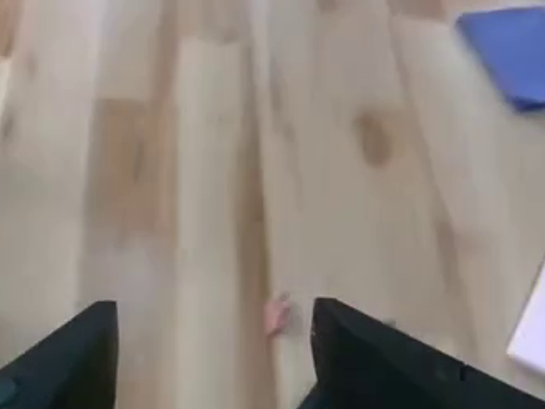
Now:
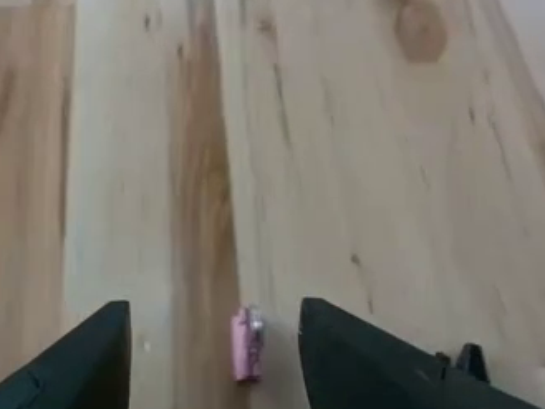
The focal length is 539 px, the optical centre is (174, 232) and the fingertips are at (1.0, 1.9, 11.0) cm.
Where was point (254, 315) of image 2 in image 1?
[286, 297]
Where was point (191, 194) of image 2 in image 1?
[245, 230]
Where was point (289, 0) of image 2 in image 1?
[302, 118]
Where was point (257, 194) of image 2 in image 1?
[282, 234]
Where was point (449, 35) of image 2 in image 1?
[393, 151]
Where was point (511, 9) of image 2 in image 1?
[429, 138]
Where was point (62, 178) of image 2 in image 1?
[174, 211]
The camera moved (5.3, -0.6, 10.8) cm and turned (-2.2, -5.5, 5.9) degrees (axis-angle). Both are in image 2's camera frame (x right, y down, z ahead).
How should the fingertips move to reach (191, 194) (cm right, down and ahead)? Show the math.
Match in image 1: (245, 230)
Lens distortion: small
Without the rotation = (245, 230) rotated by (2.2, 5.5, -5.9) degrees = (297, 199)
Shift in x = 297 - 191 = 106 px
Pixels from centre = 297 - 174 = 123 px
Depth = (focal length × move right - pixels from centre × move ahead) / shift = (539 × 5.3 - 123 × 10.8) / 106 = (2856.7 - 1328.4) / 106 = 1528.3 / 106 = 14.4 cm
Right of the camera = (x - centre x) × depth / focal length = (191 - 174) × 14.4 / 539 = 0.5 cm
Down from the camera = (y - centre y) × depth / focal length = (194 - 232) × 14.4 / 539 = -1.0 cm
Offset = (right, down, depth) - fingertips = (0.5, -1.0, 14.4) - (1.0, 1.9, 11.0) = (-0.5, -2.9, 3.4) cm
Would closing now pinch that exact spot? no
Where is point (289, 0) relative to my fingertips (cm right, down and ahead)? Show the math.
Match in image 1: (302, 118)
Lens distortion: small
Without the rotation = (302, 118) rotated by (2.2, 5.5, -5.9) degrees = (345, 77)
Shift in y = 77 - 0 = 77 px
Pixels from centre = 77 - 232 = -155 px
Depth = (focal length × move down - pixels from centre × move ahead) / shift = (539 × (-0.6) - (-155) × 10.8) / 77 = (-323.4 - (-1674)) / 77 = 1350.6 / 77 = 17.5 cm
Right of the camera = (x - centre x) × depth / focal length = (289 - 174) × 17.5 / 539 = 3.7 cm
Down from the camera = (y - centre y) × depth / focal length = (0 - 232) × 17.5 / 539 = -7.5 cm
Offset = (right, down, depth) - fingertips = (3.7, -7.5, 17.5) - (1.0, 1.9, 11.0) = (2.7, -9.4, 6.5) cm
Would closing now pinch that exact spot? no
